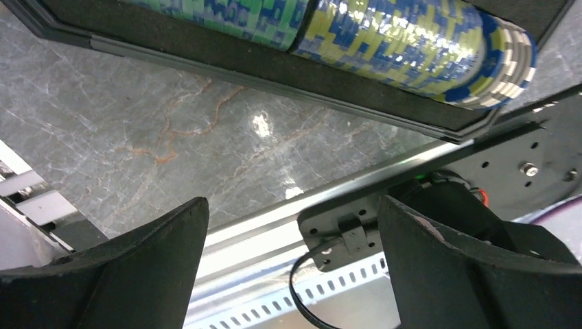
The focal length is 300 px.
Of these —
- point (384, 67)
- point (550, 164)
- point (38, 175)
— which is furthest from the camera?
point (550, 164)

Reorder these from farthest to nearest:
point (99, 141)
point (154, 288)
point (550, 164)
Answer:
1. point (550, 164)
2. point (99, 141)
3. point (154, 288)

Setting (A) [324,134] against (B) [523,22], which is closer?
(B) [523,22]

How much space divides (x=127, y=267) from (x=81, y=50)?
0.416 ft

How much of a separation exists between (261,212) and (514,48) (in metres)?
0.175

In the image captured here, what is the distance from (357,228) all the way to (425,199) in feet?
0.195

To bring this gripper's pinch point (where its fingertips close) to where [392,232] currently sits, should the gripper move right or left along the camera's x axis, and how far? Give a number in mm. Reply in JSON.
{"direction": "right", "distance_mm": 43}

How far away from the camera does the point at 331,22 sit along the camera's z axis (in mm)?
98

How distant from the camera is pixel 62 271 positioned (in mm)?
60

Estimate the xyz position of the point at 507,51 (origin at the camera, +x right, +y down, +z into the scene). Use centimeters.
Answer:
(8.6, -4.6, 11.9)

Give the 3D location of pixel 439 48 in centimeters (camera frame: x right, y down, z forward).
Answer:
(5.3, -4.3, 10.8)

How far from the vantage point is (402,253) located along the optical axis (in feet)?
0.379

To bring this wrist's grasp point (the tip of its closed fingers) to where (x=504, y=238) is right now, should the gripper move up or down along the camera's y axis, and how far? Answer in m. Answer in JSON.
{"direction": "down", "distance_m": 0.018}

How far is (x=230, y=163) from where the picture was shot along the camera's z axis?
0.196 meters

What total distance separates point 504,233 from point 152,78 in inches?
7.90

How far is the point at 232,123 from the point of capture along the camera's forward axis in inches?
7.14

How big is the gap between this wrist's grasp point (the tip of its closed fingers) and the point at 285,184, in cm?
6.4

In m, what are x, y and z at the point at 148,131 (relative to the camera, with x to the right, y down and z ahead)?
(-0.087, -0.020, 0.175)

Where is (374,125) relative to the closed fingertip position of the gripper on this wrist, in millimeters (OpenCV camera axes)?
(55, -46, 50)

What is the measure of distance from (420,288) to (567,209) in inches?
11.33

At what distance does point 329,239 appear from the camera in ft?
0.799

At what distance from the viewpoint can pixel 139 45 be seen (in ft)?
0.349

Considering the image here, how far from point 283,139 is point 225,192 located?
56 mm

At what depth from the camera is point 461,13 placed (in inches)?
4.27

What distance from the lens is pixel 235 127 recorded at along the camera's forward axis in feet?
0.601

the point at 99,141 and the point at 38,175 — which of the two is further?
the point at 38,175
